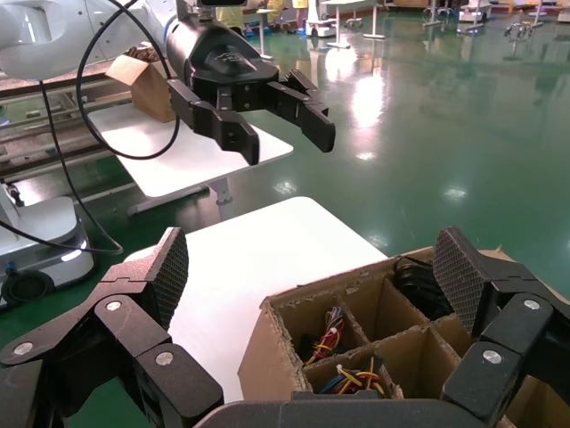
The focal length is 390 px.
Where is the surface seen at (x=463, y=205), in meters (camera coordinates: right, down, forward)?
(1.004, -0.047, 2.182)

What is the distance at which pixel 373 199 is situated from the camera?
228.0 centimetres

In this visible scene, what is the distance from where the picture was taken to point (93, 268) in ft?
6.01

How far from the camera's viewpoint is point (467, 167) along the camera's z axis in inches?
99.53

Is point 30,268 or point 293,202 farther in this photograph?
point 30,268

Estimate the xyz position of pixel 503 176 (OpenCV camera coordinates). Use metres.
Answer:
(1.357, -0.235, 2.405)

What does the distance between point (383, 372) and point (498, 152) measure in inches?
106.33

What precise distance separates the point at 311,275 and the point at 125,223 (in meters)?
1.56

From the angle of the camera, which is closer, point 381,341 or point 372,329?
point 381,341

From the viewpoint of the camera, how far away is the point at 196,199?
2305 mm

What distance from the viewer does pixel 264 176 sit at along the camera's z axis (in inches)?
101.07

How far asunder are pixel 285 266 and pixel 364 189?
5.177ft

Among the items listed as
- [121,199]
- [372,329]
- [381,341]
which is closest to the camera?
[381,341]

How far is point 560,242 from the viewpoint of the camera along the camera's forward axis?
1872 mm

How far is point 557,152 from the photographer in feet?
8.61

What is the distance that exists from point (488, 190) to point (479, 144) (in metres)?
0.62

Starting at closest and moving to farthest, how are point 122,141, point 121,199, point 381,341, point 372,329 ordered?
point 381,341 < point 372,329 < point 122,141 < point 121,199

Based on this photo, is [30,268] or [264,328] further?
[30,268]

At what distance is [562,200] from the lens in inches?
85.32

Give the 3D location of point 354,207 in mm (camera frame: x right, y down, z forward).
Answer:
(398, -38, 2222)

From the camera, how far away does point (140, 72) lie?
5.564 ft

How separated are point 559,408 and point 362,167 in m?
2.29

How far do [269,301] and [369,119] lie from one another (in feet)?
9.83
